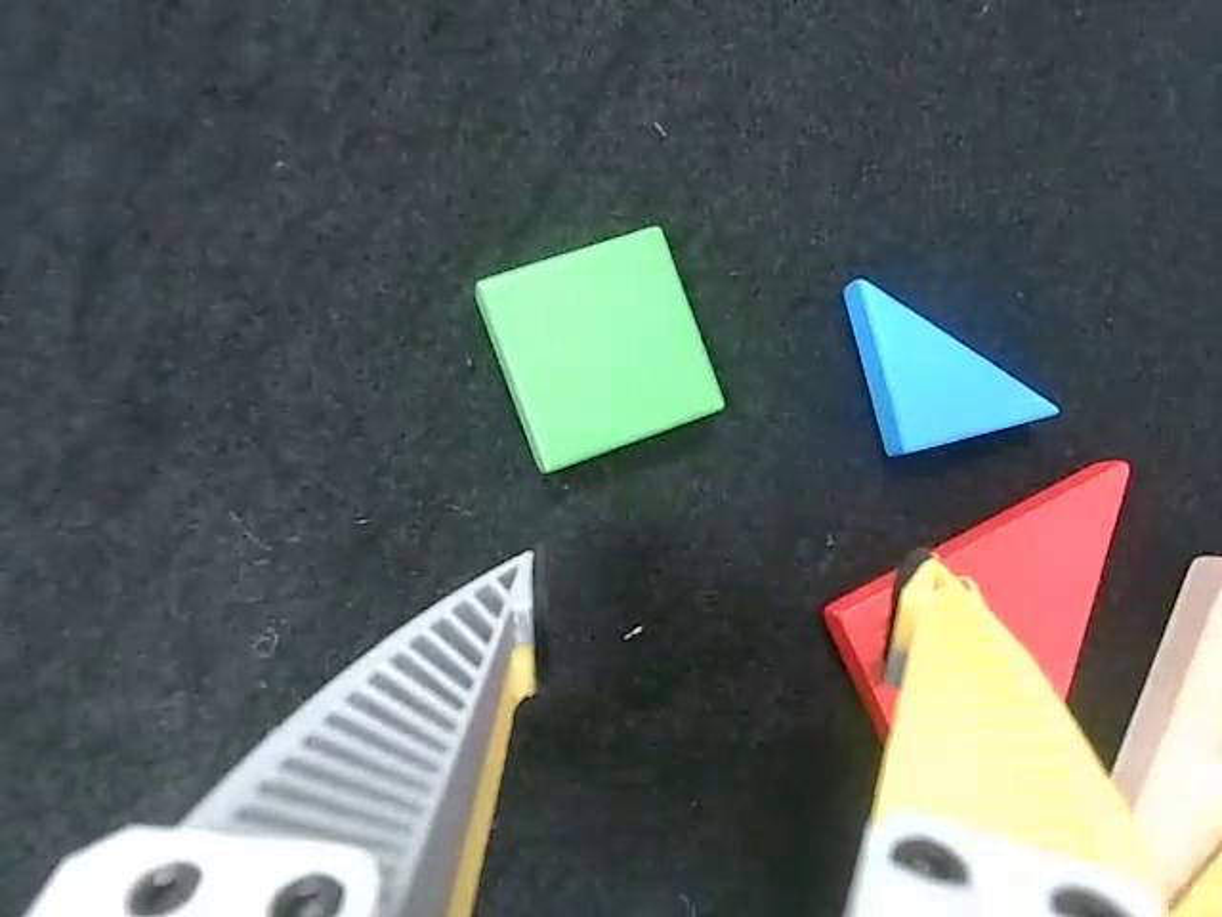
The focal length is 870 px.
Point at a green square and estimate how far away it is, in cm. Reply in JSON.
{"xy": [592, 325], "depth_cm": 15.2}
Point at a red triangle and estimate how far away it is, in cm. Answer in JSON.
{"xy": [1037, 554], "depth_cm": 16.3}
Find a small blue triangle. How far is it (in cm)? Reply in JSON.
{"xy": [936, 392], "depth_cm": 16.4}
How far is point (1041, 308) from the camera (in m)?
0.178
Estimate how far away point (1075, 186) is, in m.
0.181
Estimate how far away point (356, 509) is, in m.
0.153
